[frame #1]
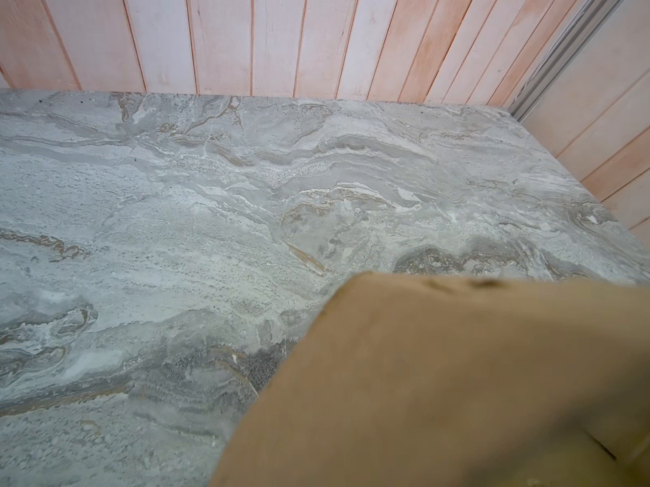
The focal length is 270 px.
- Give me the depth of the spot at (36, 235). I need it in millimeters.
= 233
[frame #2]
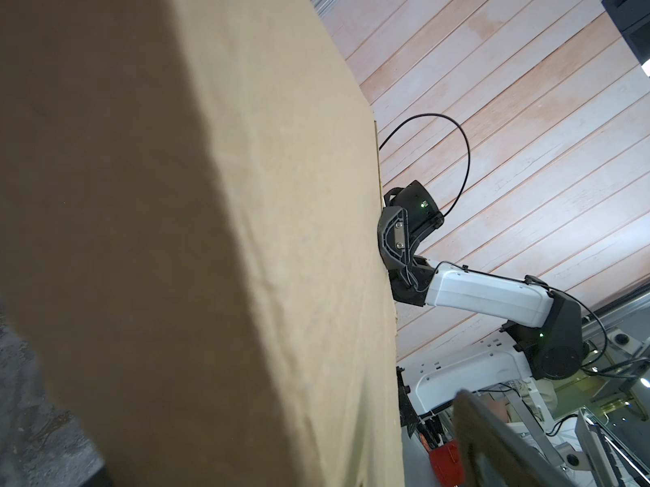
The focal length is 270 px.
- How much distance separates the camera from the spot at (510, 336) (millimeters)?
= 427
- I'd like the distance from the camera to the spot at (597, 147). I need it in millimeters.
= 682
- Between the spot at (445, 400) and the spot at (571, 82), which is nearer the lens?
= spot at (445, 400)
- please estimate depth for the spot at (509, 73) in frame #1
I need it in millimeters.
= 593
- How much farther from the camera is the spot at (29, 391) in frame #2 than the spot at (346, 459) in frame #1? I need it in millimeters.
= 140
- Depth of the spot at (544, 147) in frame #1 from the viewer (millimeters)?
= 641
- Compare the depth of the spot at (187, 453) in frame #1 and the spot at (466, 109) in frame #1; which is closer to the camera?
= spot at (187, 453) in frame #1
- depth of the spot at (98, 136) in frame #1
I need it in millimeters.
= 308
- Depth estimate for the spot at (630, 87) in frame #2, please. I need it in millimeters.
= 656
